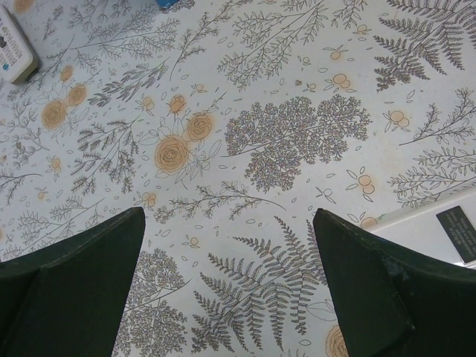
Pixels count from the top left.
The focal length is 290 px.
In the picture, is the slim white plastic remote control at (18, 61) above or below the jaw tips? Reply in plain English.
The slim white plastic remote control at (18, 61) appears above the jaw tips in the picture.
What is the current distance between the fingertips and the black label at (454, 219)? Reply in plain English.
The straight-line distance between the gripper tips and the black label at (454, 219) is 6.7in.
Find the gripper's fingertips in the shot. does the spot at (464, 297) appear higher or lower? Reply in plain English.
The spot at (464, 297) is lower in the shot.
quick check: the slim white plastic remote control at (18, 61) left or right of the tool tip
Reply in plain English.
To line up with the slim white plastic remote control at (18, 61), the gripper must shift left.
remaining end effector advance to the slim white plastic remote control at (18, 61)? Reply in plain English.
To be level with the slim white plastic remote control at (18, 61), the gripper must still advance 10.6in.
